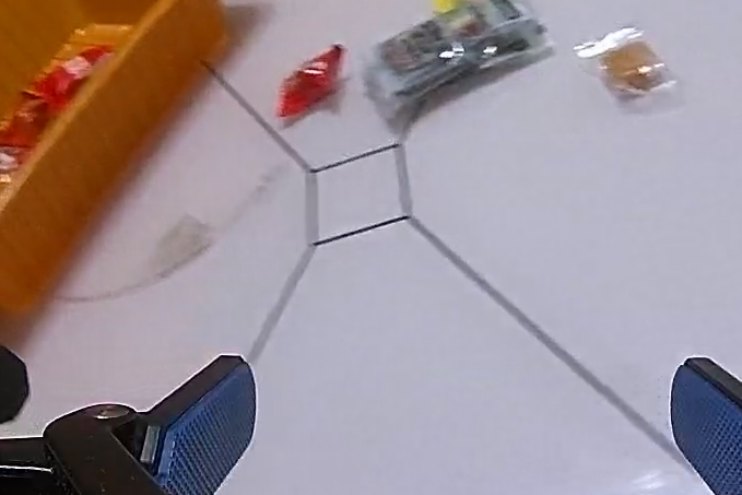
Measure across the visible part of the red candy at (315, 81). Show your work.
Actual size: about 4.1 cm
Edge pixels: (277, 107), (342, 63)
Size in pixels = sqrt((342 - 277)^2 + (107 - 63)^2) = 78 px
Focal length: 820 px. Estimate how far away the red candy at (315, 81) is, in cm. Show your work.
Distance from the camera = focal length * actual size / size in pixels = 820 * 4.1 / 78 = 43.1 cm
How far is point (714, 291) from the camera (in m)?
0.284
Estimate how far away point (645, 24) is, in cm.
38.7
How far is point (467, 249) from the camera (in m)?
0.329
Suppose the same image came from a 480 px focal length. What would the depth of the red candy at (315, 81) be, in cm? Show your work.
Distance from the camera = focal length * actual size / size in pixels = 480 * 4.1 / 78 = 25.2 cm
